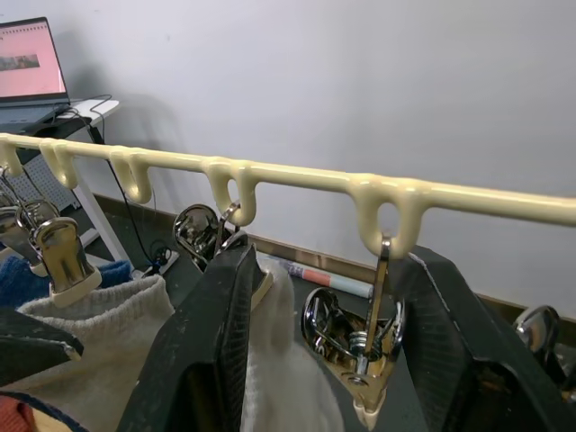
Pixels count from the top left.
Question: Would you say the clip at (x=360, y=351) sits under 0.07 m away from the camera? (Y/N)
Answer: N

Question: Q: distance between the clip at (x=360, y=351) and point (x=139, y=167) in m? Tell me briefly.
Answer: Close to 0.089 m.

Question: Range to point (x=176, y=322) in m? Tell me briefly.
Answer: 0.068 m.

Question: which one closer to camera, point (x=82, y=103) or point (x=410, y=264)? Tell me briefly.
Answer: Point (x=410, y=264) is the nearer one.

